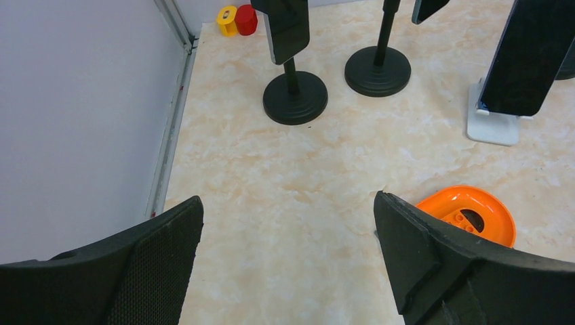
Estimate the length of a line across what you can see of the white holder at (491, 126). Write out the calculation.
Physical size ≈ 8.9 cm
Edges: (468, 102), (517, 142)
Size in pixels = √((517 − 468)² + (142 − 102)²) = 63 px
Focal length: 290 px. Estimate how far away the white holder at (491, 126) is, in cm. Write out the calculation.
Distance from the camera = focal length × physical size / size in pixels = 290 × 8.9 / 63 = 41.0 cm
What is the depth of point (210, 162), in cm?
46.9
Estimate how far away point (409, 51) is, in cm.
53.4
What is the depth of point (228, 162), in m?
0.47
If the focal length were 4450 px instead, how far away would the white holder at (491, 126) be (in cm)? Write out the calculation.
Distance from the camera = focal length × physical size / size in pixels = 4450 × 8.9 / 63 = 628.7 cm
